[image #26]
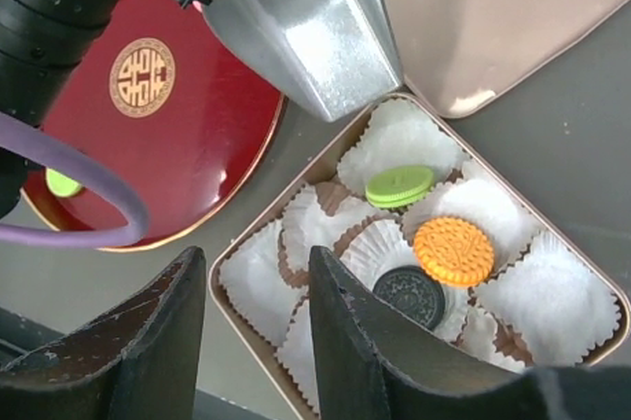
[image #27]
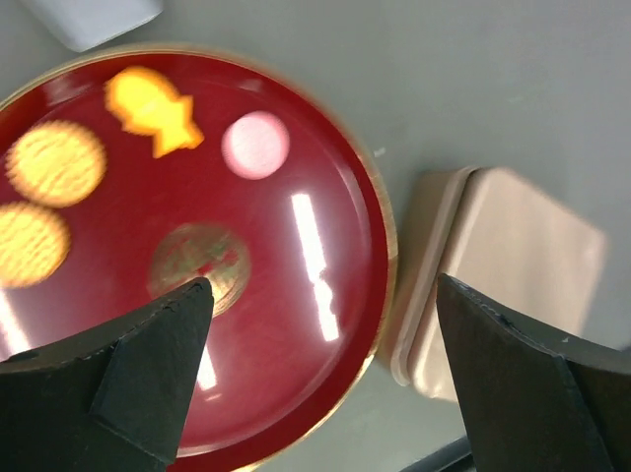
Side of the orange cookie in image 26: right.
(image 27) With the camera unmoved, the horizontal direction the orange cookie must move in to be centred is right.
